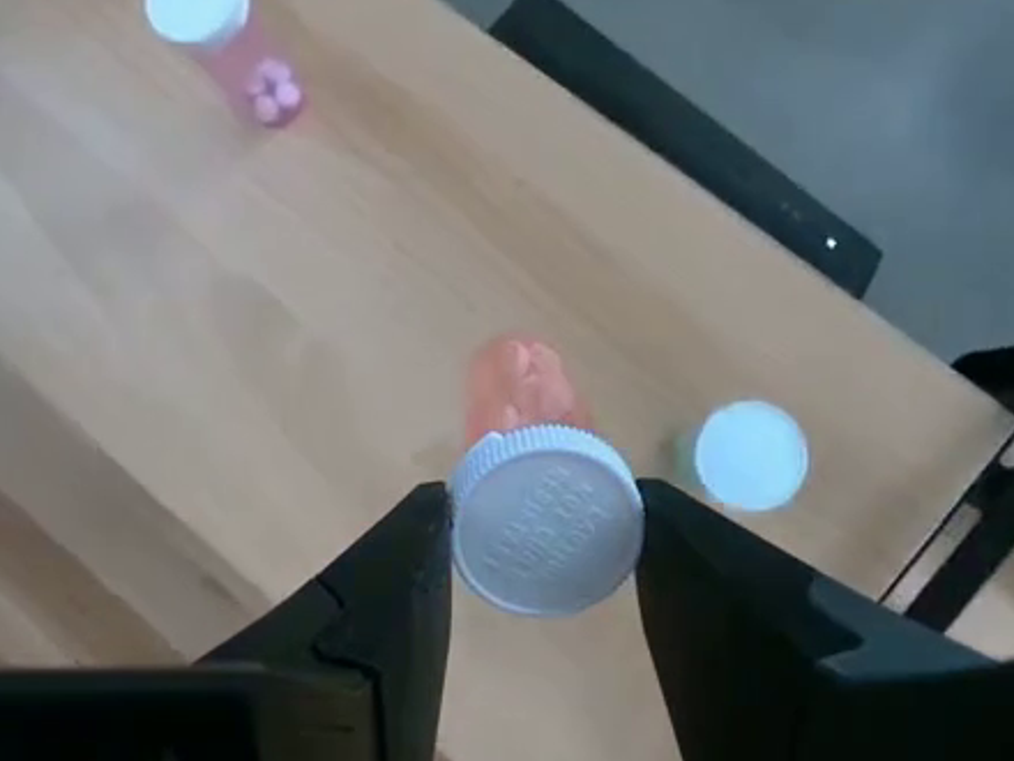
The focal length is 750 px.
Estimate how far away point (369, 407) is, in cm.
24.7
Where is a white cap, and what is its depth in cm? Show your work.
Pixel: (545, 494)
Opposite edges: (546, 425), (546, 614)
Apparent span = 614 - 425 = 189 px
True span ≈ 2.6 cm
Distance from the camera = focal length · true span / apparent span = 750 · 2.6 / 189 = 10.3 cm
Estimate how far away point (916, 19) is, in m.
1.197
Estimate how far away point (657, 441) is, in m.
0.237
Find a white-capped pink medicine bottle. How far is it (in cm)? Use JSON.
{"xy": [197, 1], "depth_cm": 19.9}
